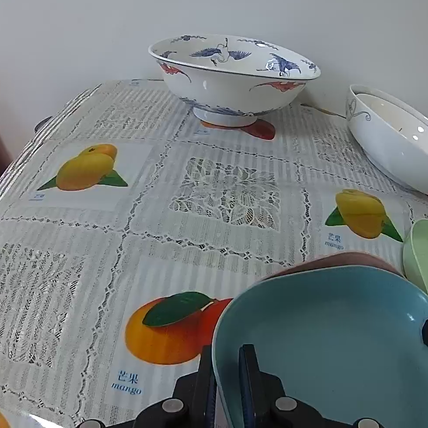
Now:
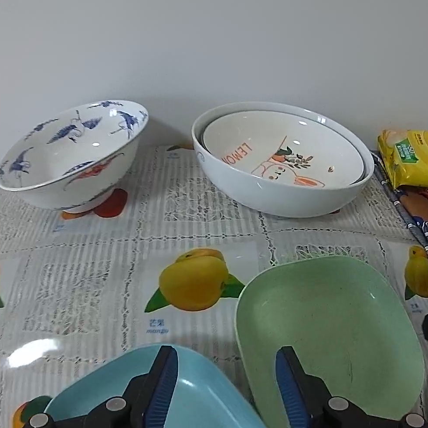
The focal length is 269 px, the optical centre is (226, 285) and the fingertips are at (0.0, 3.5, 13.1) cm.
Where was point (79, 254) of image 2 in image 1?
[234, 158]
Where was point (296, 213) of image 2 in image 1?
[421, 187]
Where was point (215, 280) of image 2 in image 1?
[378, 217]
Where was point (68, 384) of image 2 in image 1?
[234, 280]
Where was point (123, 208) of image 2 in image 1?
[274, 135]
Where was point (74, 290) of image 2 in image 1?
[239, 186]
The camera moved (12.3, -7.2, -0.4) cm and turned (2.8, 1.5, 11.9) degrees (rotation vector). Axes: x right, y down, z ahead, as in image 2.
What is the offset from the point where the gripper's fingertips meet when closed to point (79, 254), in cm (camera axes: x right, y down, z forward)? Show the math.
Same point in image 1: (234, 158)
Lens distortion: too large to triangulate
Depth ≈ 23.3 cm
Right of the camera ≈ -14.4 cm
Down from the camera ≈ -3.0 cm
Offset = (right, down, depth) - fingertips = (-14.4, -3.0, 23.3) - (0.0, 3.5, 13.1) = (-14.4, -6.5, 10.2) cm
Would closing now pinch that exact spot? no
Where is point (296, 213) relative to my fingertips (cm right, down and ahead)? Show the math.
Same point in image 1: (421, 187)
Lens distortion: too large to triangulate
Depth ≈ 23.7 cm
Right of the camera ≈ 6.4 cm
Down from the camera ≈ -6.7 cm
Offset = (right, down, depth) - fingertips = (6.4, -6.7, 23.7) - (0.0, 3.5, 13.1) = (6.4, -10.2, 10.6) cm
Would closing now pinch that exact spot? no
